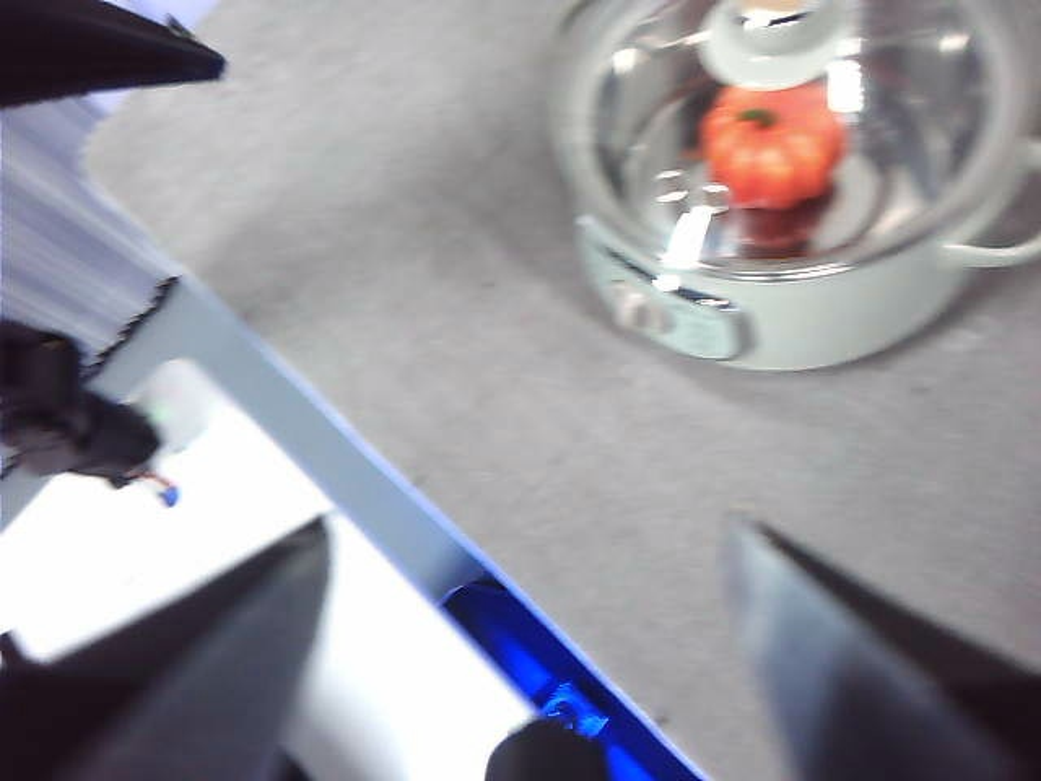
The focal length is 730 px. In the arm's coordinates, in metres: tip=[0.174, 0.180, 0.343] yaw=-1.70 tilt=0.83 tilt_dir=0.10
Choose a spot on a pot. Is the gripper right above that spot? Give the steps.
Pot: at (810, 283)
Where the gripper would land: (665, 667)
Gap right in the picture ≈ 0.088 m
Gap up in the picture ≈ 0.161 m
Picture right, in the arm's axes = (cos(yaw), sin(yaw)) = (cos(-1.70), sin(-1.70)) = (-0.129, -0.992)
Picture up, in the arm's axes = (-sin(yaw), cos(yaw)) = (0.992, -0.129)
Move = gap right × picture right + gap up × picture up = 0.088 × (-0.129, -0.992) + 0.161 × (0.992, -0.129) = (0.148, -0.108) m
New position = tip + move = (0.174, 0.180) + (0.148, -0.108) = (0.322, 0.072) m
Distance to move = √(0.148² + (-0.108)²) = 0.183 m
Lined up (within 0.02 m)? 0.183 ≥ 0.02, so no
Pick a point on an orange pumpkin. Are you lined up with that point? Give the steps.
Orange pumpkin: at (771, 145)
Where the gripper would land: (665, 667)
Gap right in the picture ≈ 0.084 m
Gap up in the picture ≈ 0.264 m
Picture right, in the arm's axes = (cos(yaw), sin(yaw)) = (cos(-1.70), sin(-1.70)) = (-0.129, -0.992)
Picture up, in the arm's axes = (-sin(yaw), cos(yaw)) = (0.992, -0.129)
Move = gap right × picture right + gap up × picture up = 0.084 × (-0.129, -0.992) + 0.264 × (0.992, -0.129) = (0.251, -0.117) m
New position = tip + move = (0.174, 0.180) + (0.251, -0.117) = (0.425, 0.063) m
Distance to move = √(0.251² + (-0.117)²) = 0.277 m
Lined up (within 0.02 m)? 0.277 ≥ 0.02, so no
